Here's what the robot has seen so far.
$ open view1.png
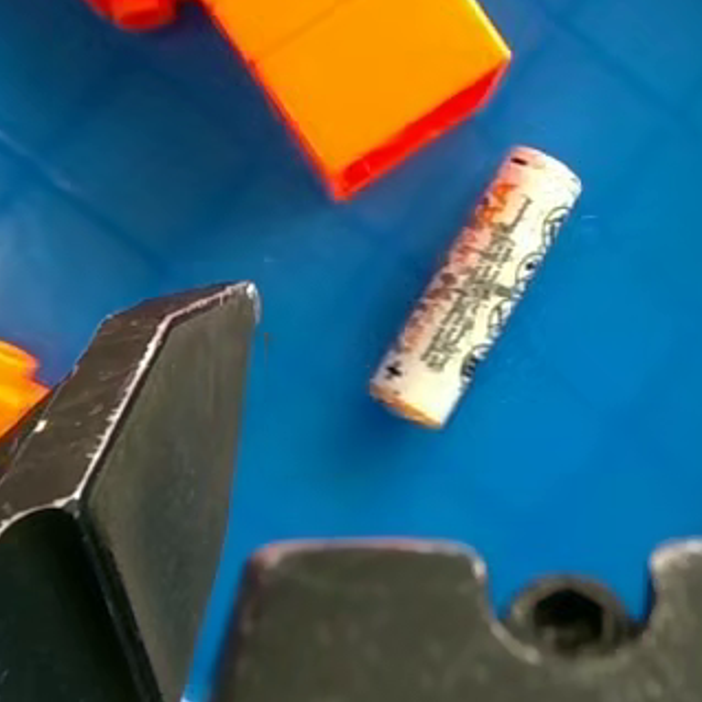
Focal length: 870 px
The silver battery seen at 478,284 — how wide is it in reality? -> ~14 mm.
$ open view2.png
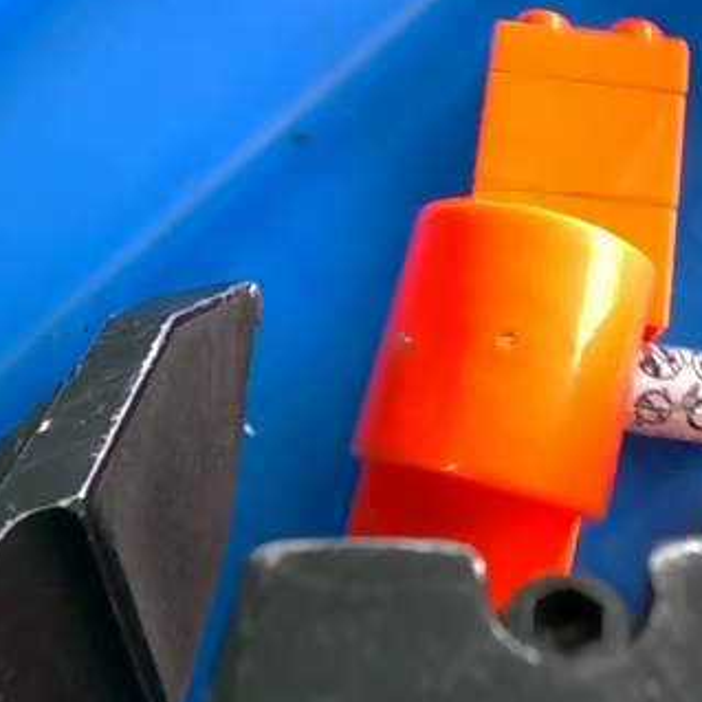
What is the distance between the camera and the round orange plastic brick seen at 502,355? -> ~96 mm.
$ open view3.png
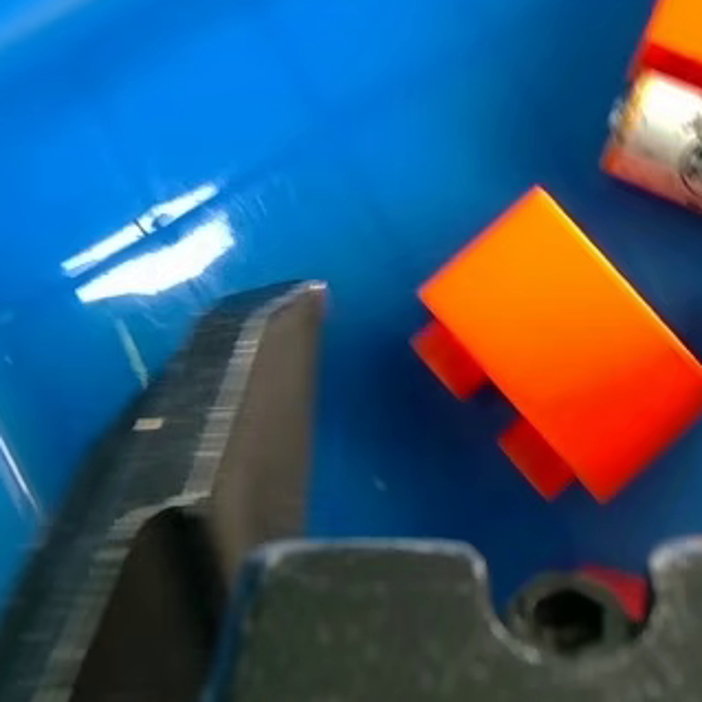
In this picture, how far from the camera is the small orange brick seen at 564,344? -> ~97 mm.
